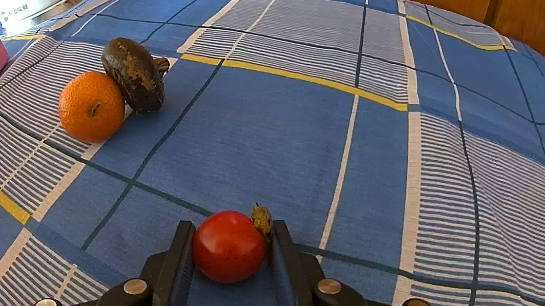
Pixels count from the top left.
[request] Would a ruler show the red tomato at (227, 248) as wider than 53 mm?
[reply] no
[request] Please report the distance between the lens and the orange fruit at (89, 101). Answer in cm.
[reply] Maybe 14.2 cm.
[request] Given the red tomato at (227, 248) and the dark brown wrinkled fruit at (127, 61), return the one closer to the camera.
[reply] The red tomato is closer.
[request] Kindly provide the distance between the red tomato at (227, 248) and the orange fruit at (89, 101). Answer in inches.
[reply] That's roughly 4.0 in.
